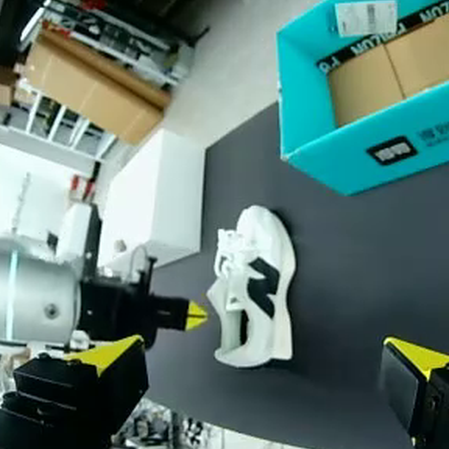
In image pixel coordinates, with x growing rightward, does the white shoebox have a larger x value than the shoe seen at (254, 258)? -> no
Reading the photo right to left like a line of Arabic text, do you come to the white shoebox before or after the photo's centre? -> after
